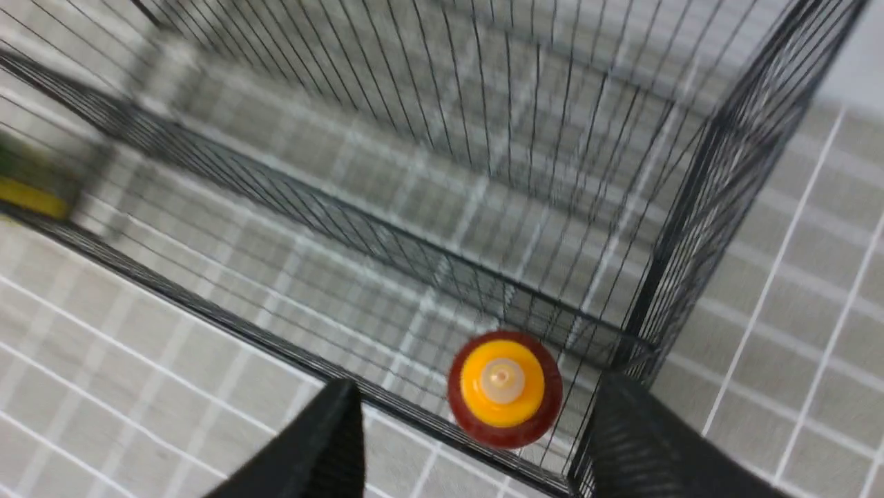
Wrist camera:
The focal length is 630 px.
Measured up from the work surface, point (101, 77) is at 0 cm.
